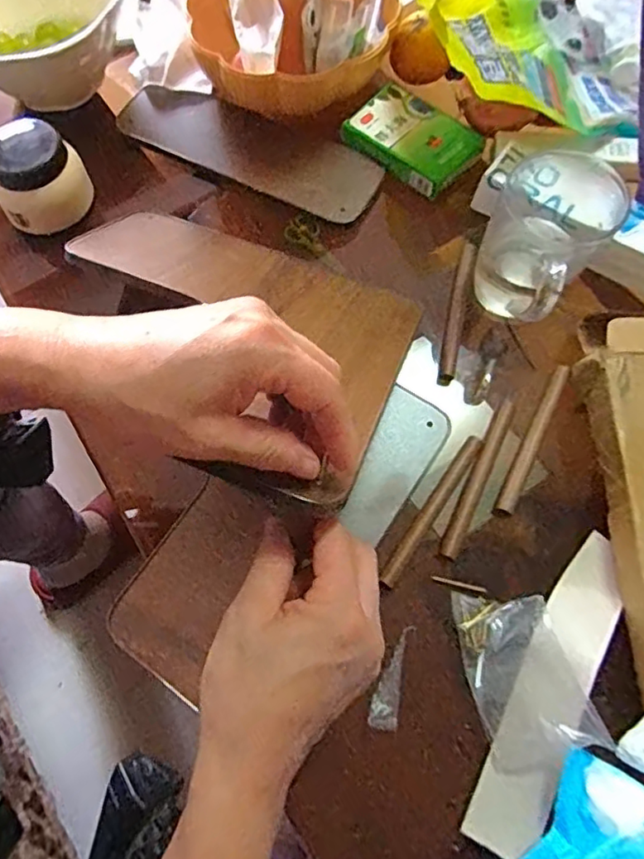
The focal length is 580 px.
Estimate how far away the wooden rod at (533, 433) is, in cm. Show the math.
Edges: (563, 365), (500, 517)
Physical size ≈ 12.2 cm
Size in pixels = √((563 - 500)² + (517 - 365)²) = 165 px
Depth = focal length × physical size / size in pixels = 580 × 12.2 / 165 = 42.9 cm
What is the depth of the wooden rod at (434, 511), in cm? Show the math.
Edges: (478, 438), (381, 588)
Physical size ≈ 12.8 cm
Size in pixels = √((478 - 381)² + (588 - 438)²) = 179 px
Depth = focal length × physical size / size in pixels = 580 × 12.8 / 179 = 41.5 cm
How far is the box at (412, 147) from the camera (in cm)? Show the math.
Edges: (363, 104), (464, 174)
Physical size ≈ 11.4 cm
Size in pixels = √((464 - 363)² + (174 - 104)²) = 123 px
Depth = focal length × physical size / size in pixels = 580 × 11.4 / 123 = 53.8 cm
